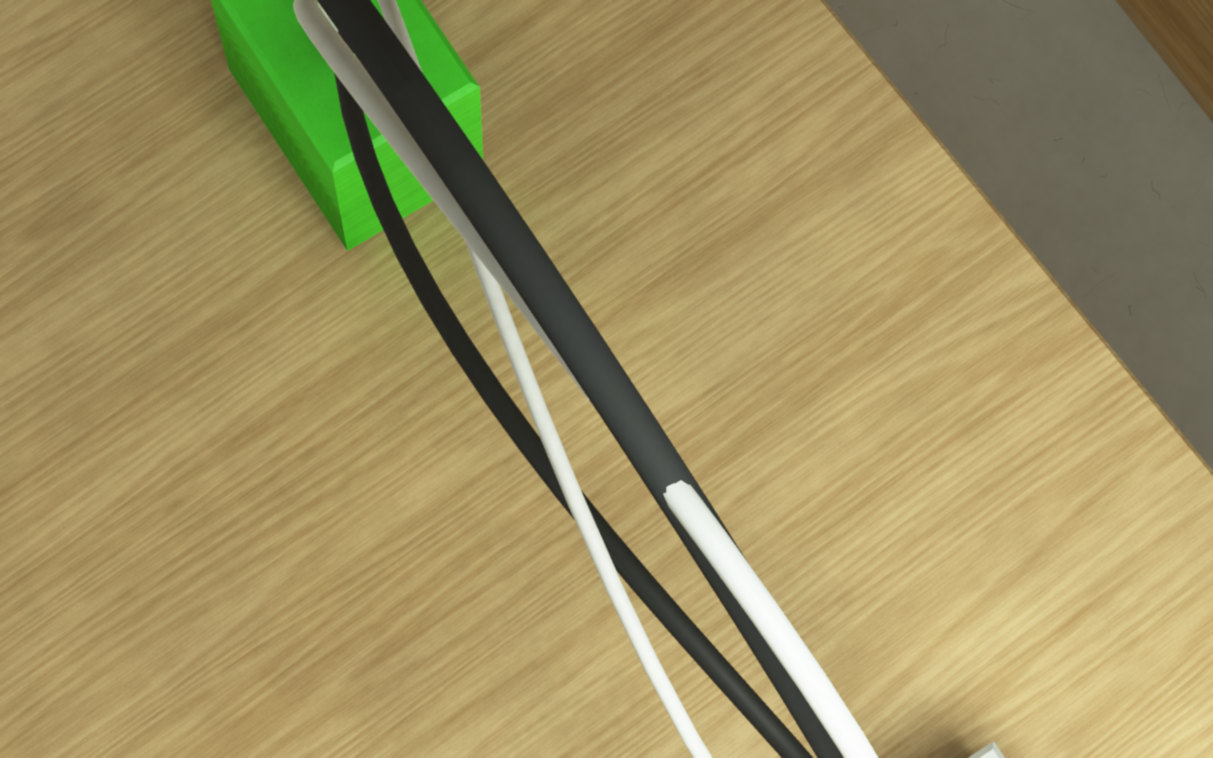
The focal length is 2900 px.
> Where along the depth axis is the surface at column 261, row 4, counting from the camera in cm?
roughly 87.3 centimeters
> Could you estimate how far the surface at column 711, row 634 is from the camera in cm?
roughly 89.8 centimeters
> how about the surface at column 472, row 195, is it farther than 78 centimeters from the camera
no
